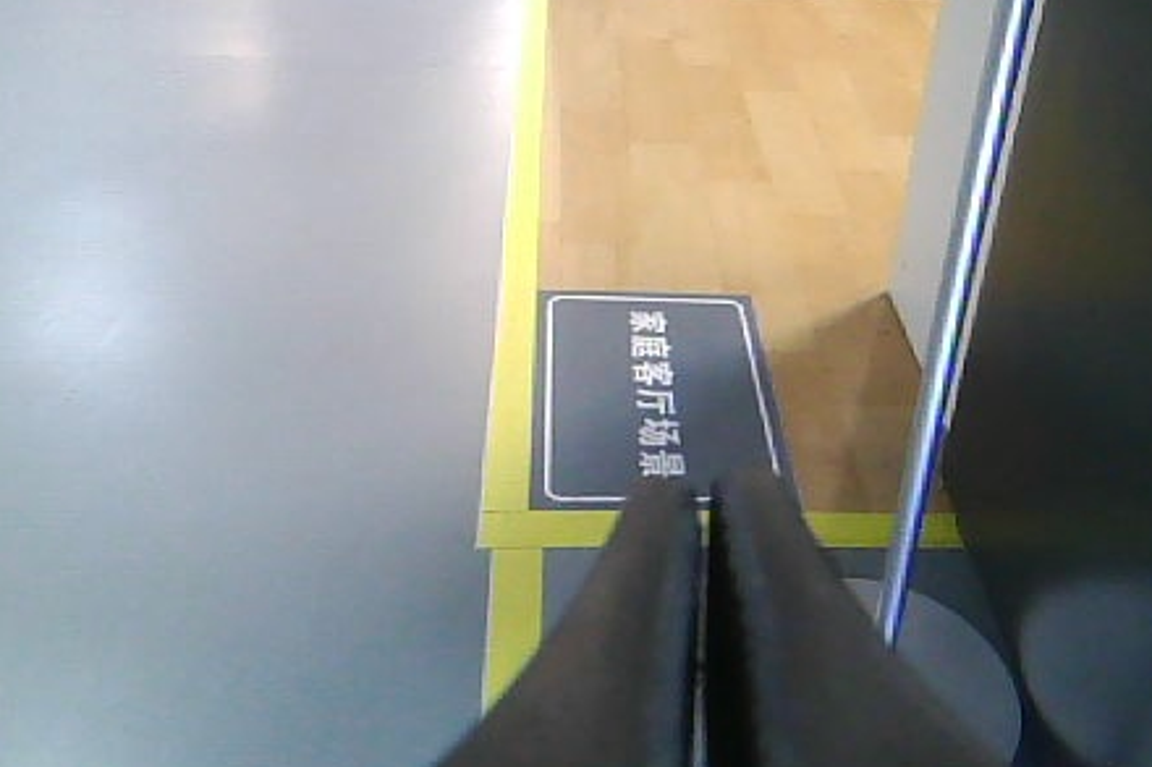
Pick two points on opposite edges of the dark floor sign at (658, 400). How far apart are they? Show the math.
Real size ≈ 30.3 cm
Opposite edges: (535, 400), (773, 400)
Size in the image = 773 - 535 = 238 px
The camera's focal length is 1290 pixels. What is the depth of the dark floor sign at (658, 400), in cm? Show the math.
Depth = focal length × real size / size in the image = 1290 × 30.3 / 238 = 164.2 cm
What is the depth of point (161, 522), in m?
1.407
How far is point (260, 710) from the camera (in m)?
1.200
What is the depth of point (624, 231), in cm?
202.5
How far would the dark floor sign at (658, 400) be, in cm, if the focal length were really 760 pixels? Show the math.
Depth = focal length × real size / size in the image = 760 × 30.3 / 238 = 96.8 cm
